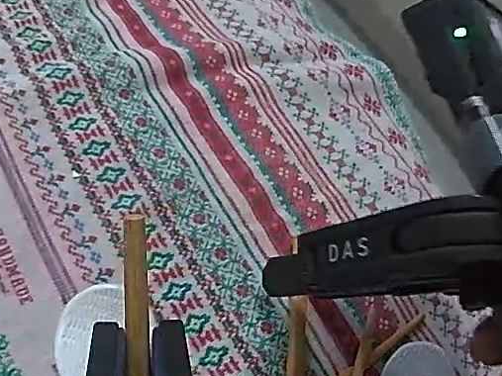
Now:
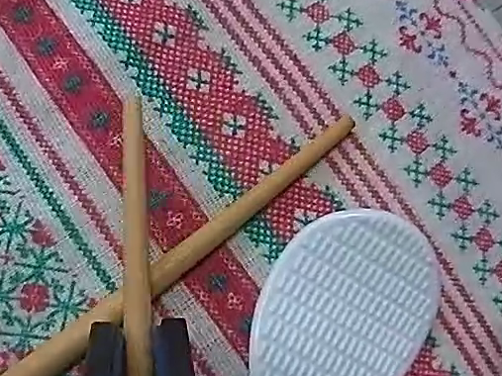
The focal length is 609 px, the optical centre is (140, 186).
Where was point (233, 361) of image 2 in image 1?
out of view
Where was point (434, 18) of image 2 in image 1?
hidden
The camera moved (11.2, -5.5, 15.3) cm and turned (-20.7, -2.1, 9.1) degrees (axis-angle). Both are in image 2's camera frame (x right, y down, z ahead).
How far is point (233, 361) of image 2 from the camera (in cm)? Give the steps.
In image 1: out of view, so can't triangulate
Depth: about 13.8 cm
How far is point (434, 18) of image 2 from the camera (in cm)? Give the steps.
In image 1: hidden, so can't triangulate
Depth: about 16.6 cm
